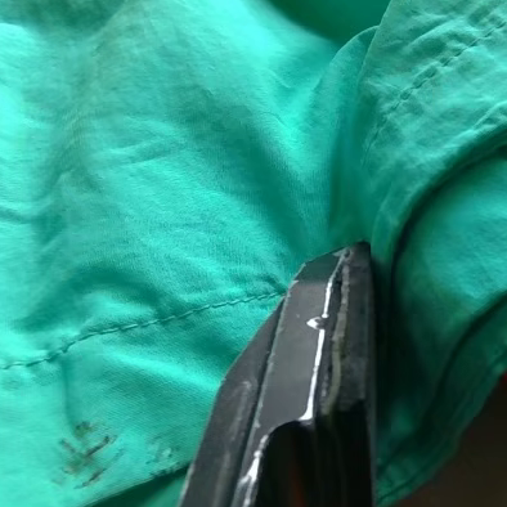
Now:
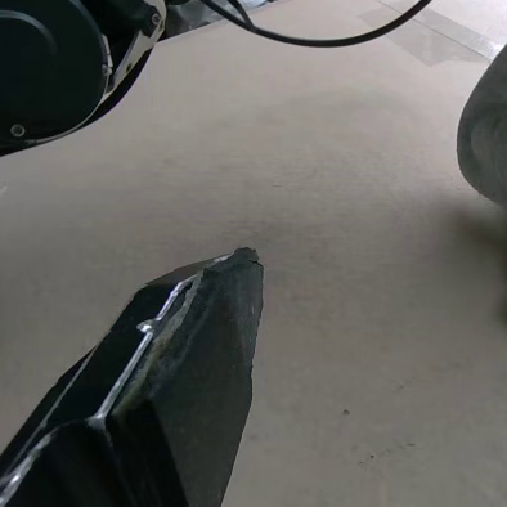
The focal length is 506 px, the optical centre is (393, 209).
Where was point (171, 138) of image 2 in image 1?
out of view
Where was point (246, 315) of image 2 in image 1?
on the gripper
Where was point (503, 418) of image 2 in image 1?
out of view
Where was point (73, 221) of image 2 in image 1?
out of view
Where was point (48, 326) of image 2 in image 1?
out of view
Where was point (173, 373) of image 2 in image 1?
on the gripper
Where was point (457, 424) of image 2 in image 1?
out of view
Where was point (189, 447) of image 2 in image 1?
on the gripper
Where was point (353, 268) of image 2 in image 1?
out of view
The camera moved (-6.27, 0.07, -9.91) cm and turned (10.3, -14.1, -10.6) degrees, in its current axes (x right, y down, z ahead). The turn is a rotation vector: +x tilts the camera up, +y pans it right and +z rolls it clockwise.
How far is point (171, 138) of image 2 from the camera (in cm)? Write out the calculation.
Match in image 1: out of view, so can't triangulate
Depth: about 37.8 cm
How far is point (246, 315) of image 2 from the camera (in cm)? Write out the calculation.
Match in image 1: it moves with the camera, so can't triangulate
Depth: about 8.9 cm
